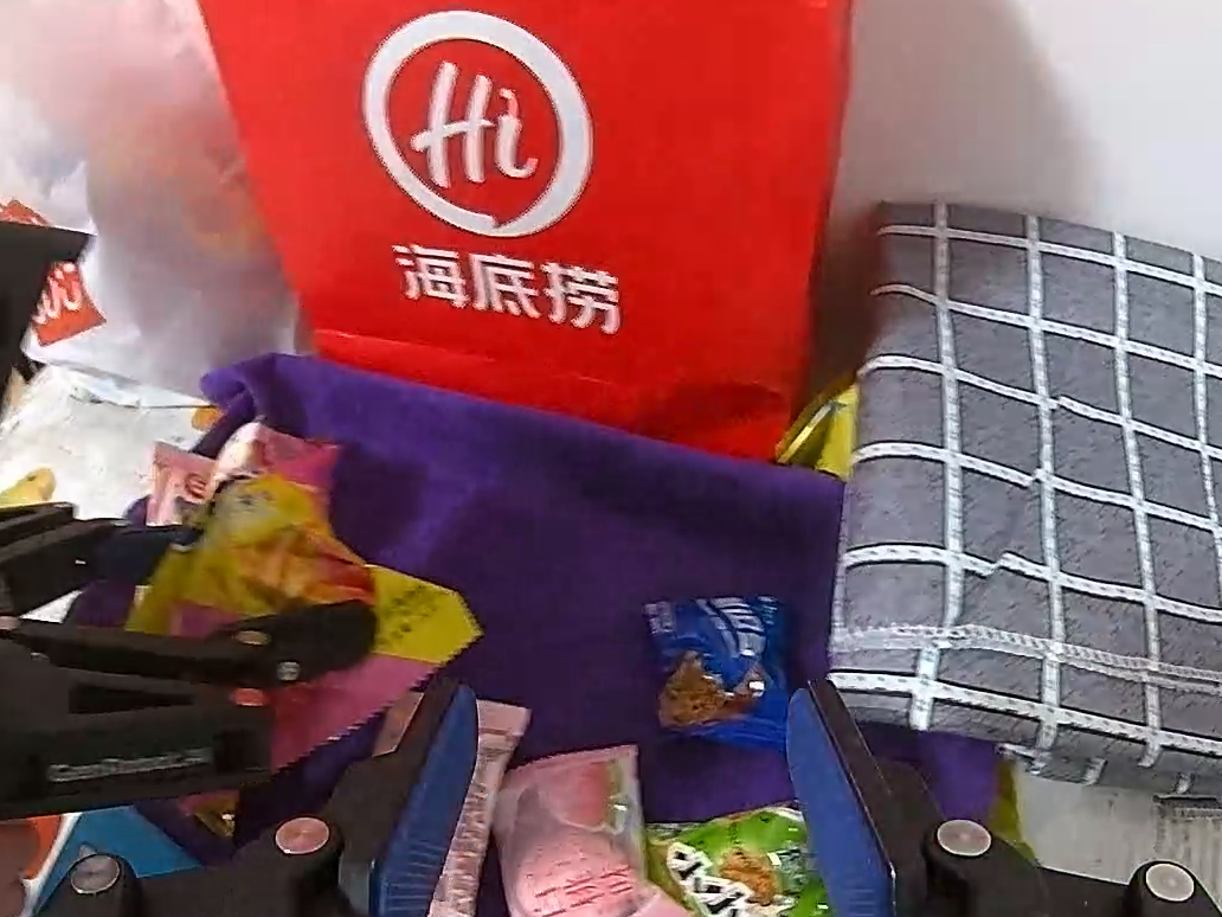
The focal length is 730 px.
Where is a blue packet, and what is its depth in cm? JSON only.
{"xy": [720, 652], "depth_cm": 24.3}
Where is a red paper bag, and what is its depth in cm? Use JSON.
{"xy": [529, 37], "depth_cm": 17.8}
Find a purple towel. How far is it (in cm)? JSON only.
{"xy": [555, 523], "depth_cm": 29.2}
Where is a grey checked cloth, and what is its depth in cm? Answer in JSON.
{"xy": [1147, 528], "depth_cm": 22.0}
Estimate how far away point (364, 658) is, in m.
0.190
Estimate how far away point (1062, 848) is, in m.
0.204
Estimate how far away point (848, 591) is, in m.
0.227
